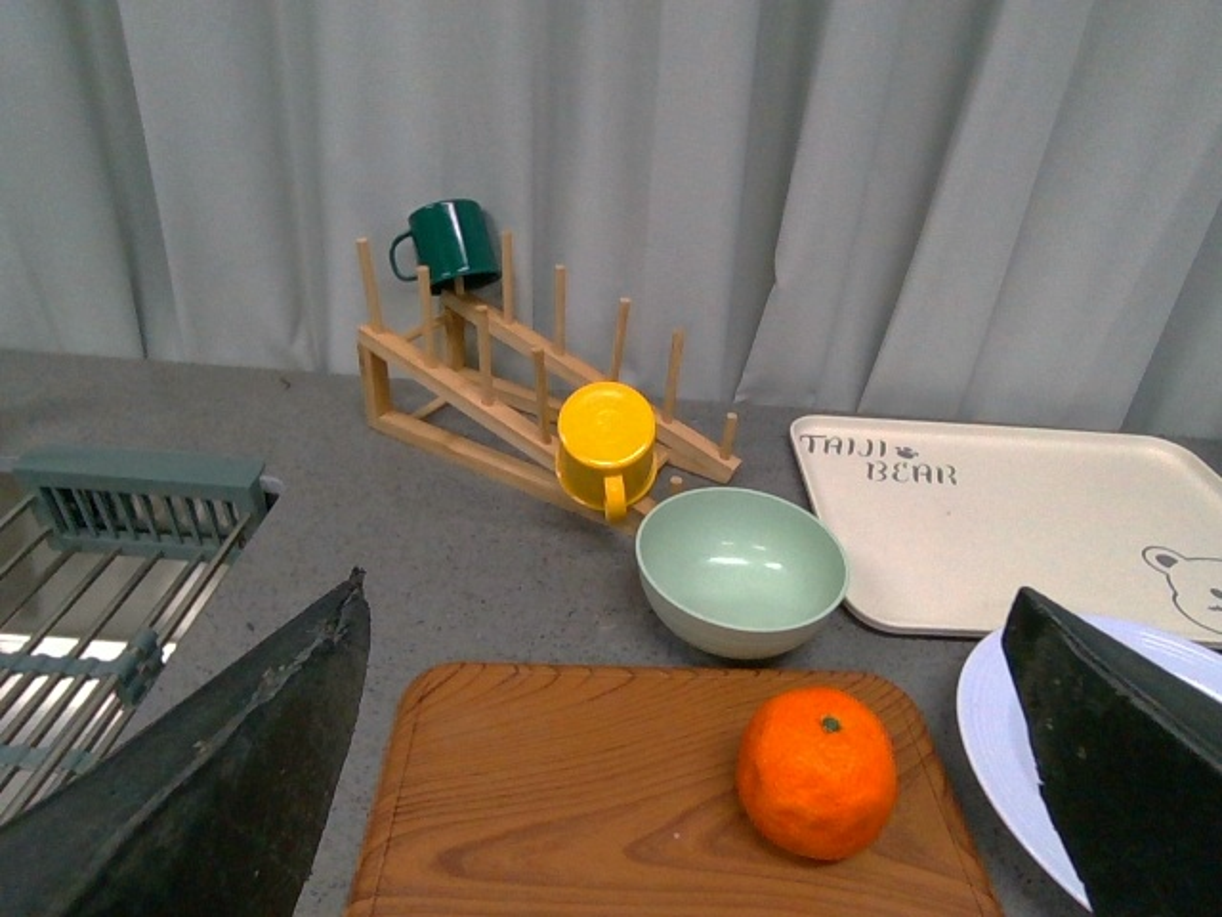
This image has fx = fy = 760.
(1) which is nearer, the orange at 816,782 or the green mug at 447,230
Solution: orange
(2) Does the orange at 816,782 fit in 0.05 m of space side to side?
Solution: no
